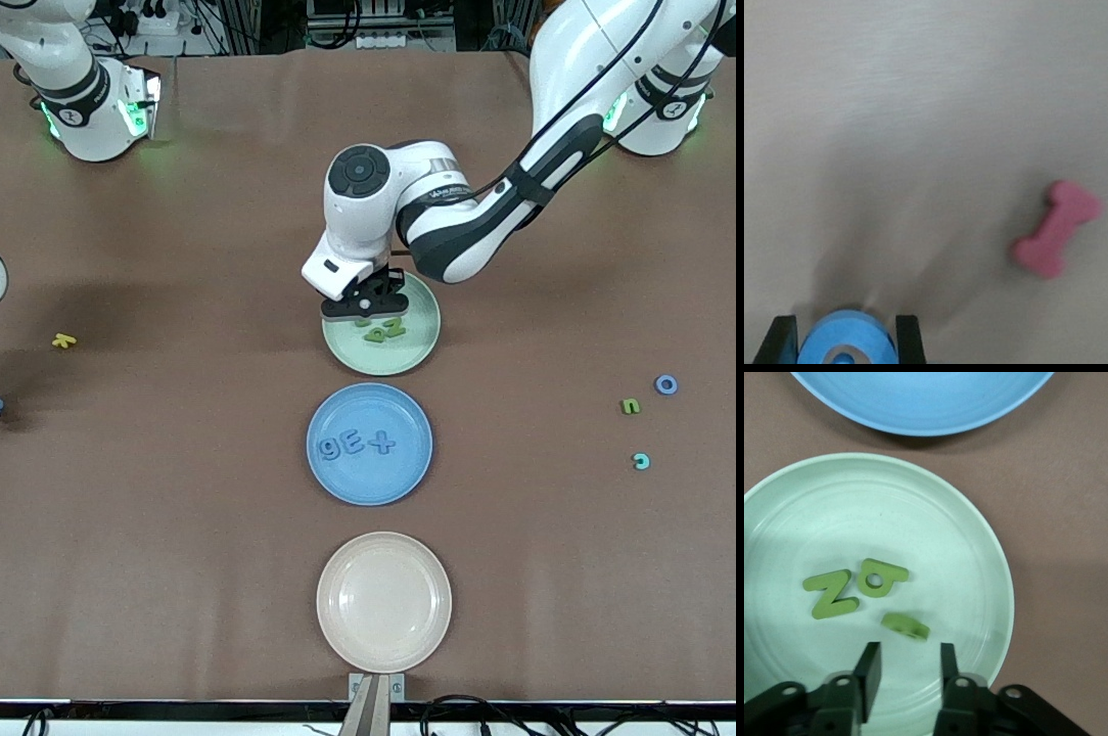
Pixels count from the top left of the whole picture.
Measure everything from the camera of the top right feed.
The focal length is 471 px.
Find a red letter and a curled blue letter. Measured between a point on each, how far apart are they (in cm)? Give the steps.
Red letter: at (1055, 228), depth ≈ 15.6 cm
Curled blue letter: at (846, 360), depth ≈ 14.7 cm
Difference in the image plane ≈ 8.0 cm
Depth difference = 15.6 - 14.7 = 0.9 cm
Straight-line distance = sqrt(difference in the image plane^2 + depth difference^2) = sqrt(8.0^2 + 0.9^2) = 8.1 cm
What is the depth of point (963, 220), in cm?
16.3
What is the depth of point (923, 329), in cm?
16.6
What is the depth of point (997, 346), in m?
0.17
